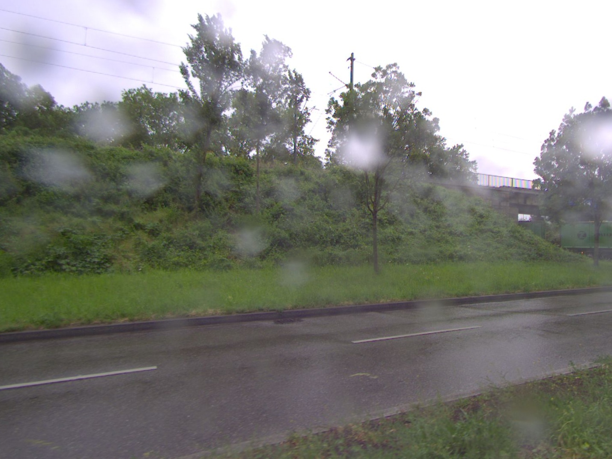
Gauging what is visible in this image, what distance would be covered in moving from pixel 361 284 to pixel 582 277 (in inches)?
386

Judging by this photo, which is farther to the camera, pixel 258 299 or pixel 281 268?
pixel 281 268

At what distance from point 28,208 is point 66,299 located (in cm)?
974

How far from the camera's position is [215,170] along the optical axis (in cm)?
2326

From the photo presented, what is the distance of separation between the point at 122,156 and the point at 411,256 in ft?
49.0

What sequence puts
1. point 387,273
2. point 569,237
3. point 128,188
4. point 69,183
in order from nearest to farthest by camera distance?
1. point 387,273
2. point 69,183
3. point 128,188
4. point 569,237

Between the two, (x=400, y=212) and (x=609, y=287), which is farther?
(x=400, y=212)

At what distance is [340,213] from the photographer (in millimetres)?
23123

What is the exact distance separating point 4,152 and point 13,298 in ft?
40.7

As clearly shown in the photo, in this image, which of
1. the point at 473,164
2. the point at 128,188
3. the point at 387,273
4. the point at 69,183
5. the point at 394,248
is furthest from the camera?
the point at 473,164

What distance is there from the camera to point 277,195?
2321 cm

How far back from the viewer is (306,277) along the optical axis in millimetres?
13963

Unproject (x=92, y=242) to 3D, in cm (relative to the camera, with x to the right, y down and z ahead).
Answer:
(-709, 41, 1486)

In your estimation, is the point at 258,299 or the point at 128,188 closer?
the point at 258,299

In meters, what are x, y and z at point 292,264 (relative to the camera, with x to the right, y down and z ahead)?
(-0.48, 1.29, 16.11)

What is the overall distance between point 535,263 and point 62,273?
19.6 m

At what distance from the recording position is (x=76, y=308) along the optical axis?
8.71 m

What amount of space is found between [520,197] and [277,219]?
30.5 m

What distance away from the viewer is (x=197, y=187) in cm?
2063

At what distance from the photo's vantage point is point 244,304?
9.64 metres

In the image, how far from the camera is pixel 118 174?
20.4m

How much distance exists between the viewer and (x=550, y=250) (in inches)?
982

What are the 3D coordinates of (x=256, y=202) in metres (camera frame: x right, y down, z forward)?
(-2.38, -1.29, 21.06)
